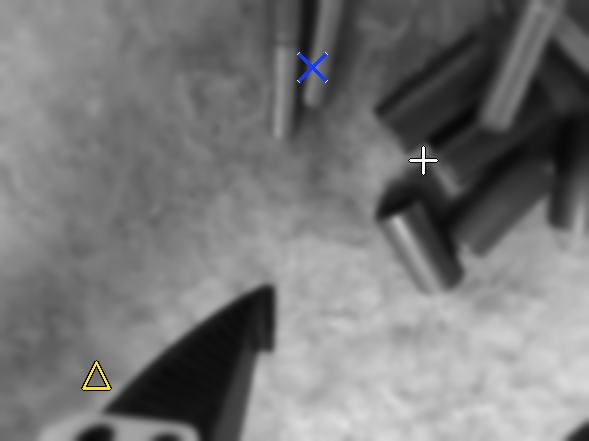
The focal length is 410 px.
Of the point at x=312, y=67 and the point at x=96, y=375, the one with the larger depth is the point at x=96, y=375.
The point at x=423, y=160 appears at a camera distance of 14.0cm.
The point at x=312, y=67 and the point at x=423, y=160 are 4.8cm apart.
